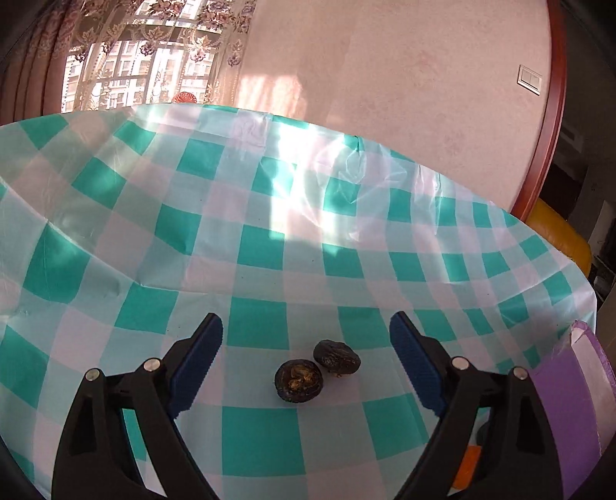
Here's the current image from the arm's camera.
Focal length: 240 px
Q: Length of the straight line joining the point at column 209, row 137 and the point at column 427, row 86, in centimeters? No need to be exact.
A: 74
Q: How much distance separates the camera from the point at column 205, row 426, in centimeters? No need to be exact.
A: 12
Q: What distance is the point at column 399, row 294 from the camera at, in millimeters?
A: 309
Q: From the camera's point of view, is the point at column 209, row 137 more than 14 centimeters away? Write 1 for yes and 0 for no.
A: 1
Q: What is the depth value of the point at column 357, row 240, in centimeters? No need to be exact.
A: 37
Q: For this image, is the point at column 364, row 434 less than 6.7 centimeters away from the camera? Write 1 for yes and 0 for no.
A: 0
